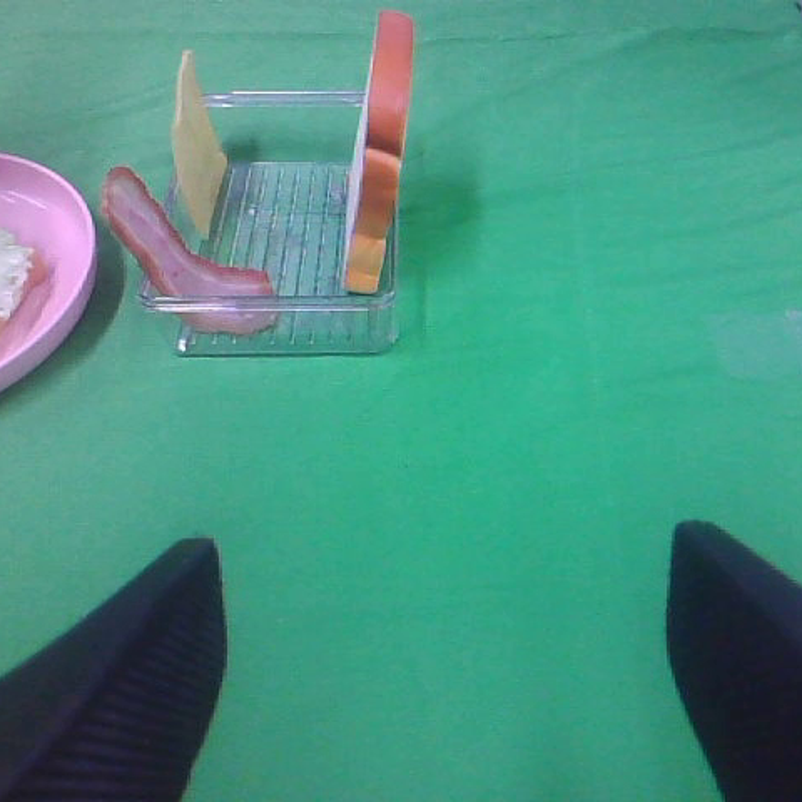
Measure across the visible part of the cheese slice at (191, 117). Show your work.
Physical span ~ 9.3 cm
Edge pixels: (180, 62), (212, 219)
Span in pixels = sqrt((212 - 180)**2 + (219 - 62)**2) = 160 px
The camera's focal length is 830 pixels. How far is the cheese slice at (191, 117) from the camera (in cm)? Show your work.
Distance = focal length * physical span / span in pixels = 830 * 9.3 / 160 = 48.2 cm
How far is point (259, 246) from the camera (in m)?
0.521
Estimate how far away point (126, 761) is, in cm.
8.5
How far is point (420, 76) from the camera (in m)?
0.642
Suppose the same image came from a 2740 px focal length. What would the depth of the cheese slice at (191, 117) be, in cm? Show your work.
Distance = focal length * physical span / span in pixels = 2740 * 9.3 / 160 = 159.3 cm
